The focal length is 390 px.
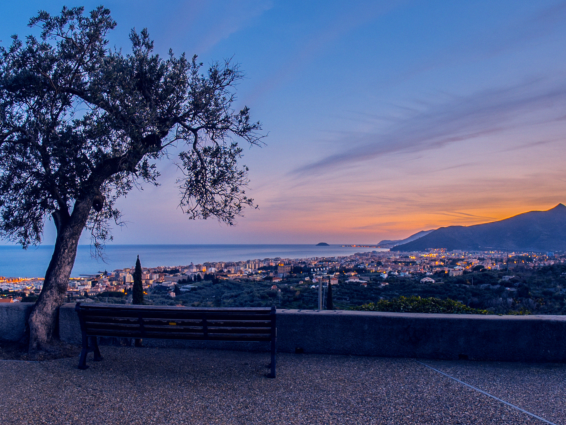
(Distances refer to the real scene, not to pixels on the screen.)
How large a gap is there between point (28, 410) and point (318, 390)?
111 inches

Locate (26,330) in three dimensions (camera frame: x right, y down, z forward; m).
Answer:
(-3.92, 1.80, 5.63)

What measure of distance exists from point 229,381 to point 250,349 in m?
1.23

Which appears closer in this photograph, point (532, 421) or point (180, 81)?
point (532, 421)

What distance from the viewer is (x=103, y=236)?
7255 mm

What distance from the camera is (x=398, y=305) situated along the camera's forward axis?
8.59 metres

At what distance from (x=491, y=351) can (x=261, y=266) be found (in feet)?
84.2

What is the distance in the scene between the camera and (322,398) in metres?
4.00

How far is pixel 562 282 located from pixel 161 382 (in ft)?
51.9

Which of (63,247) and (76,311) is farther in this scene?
(63,247)

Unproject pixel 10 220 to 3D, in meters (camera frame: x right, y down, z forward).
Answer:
(-4.66, 0.13, 6.20)

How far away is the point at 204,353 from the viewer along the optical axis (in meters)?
5.46

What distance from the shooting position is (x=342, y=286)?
51.2ft

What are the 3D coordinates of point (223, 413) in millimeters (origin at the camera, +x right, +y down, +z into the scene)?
(-558, 1829, 3551)

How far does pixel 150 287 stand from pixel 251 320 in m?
15.3

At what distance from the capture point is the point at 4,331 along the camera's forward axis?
5.84 m

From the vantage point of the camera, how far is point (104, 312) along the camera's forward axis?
4.68 metres

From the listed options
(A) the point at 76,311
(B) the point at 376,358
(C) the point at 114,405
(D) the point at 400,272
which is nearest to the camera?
(C) the point at 114,405

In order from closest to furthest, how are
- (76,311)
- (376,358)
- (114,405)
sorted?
(114,405) < (76,311) < (376,358)

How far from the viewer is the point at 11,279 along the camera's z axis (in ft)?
66.6

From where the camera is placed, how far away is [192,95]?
6.23 metres

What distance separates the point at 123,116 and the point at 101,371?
3488 millimetres
